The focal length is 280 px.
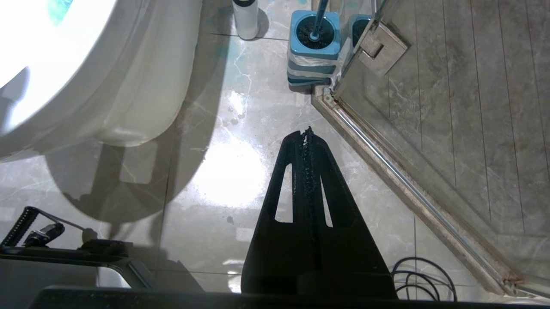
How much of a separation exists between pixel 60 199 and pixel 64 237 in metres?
0.087

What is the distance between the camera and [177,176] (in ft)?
2.142

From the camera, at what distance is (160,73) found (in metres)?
0.588

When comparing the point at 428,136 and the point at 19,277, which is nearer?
the point at 19,277

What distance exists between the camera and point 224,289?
0.607 metres

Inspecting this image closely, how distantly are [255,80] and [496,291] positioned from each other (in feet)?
2.362

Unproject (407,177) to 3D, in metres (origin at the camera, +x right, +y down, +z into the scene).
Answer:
(0.292, 0.045, 0.630)

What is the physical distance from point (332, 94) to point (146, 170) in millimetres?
471

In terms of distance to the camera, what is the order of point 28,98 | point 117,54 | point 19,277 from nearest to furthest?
point 28,98 < point 117,54 < point 19,277

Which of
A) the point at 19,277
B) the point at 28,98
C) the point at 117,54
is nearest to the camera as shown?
the point at 28,98

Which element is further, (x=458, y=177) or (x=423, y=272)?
(x=423, y=272)

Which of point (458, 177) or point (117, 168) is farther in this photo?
point (117, 168)

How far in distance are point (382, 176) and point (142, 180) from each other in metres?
0.561

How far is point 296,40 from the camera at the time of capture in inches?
22.01

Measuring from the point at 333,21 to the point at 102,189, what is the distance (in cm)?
62.7

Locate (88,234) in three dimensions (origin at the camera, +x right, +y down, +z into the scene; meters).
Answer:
(-0.421, 0.172, 0.617)

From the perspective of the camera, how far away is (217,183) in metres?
0.654

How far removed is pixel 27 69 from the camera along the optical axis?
238mm

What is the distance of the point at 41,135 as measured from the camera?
0.258 metres

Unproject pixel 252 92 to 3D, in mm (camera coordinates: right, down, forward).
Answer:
(-65, -164, 706)

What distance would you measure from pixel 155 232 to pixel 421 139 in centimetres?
58.7

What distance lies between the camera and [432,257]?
63.2 cm

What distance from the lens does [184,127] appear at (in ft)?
2.225
